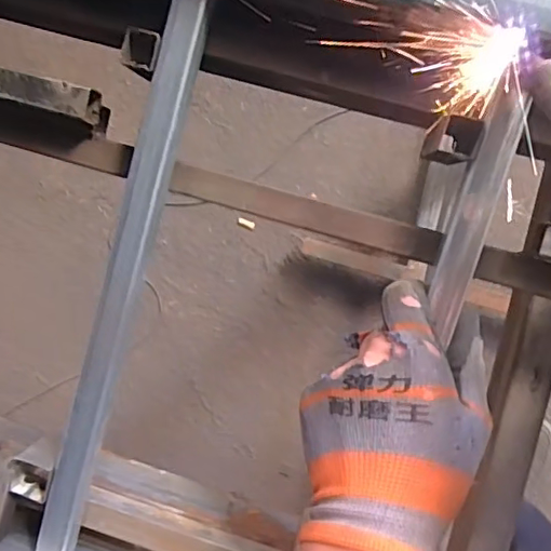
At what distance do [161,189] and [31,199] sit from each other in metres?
1.063

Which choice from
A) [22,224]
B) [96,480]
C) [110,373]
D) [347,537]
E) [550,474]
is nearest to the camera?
[347,537]

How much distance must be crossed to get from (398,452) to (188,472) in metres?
0.993

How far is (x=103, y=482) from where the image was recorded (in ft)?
1.323

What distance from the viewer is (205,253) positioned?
3.963 ft

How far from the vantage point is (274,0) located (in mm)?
350

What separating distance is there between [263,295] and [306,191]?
0.731 ft

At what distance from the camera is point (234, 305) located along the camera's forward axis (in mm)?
1207

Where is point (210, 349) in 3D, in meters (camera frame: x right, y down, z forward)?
(-0.133, 0.151, 1.224)

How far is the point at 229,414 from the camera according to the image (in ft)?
3.988

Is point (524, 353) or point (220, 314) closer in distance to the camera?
point (524, 353)

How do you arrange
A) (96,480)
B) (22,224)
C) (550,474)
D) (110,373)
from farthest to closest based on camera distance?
1. (22,224)
2. (550,474)
3. (96,480)
4. (110,373)

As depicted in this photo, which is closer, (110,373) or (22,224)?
(110,373)

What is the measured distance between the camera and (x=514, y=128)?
0.315m

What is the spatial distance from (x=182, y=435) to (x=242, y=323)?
0.866 ft

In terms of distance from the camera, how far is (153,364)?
1.245 metres

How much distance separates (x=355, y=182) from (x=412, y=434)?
92.7cm

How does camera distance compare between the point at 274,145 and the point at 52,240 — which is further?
the point at 52,240

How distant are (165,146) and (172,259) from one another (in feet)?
2.912

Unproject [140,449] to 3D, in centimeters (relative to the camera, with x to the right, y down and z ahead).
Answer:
(-27.8, 36.1, 123.3)

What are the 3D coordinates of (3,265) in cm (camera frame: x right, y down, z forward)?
(-61.2, -2.3, 134.7)

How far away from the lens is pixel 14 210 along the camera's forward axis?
51.40 inches

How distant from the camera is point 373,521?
290 mm
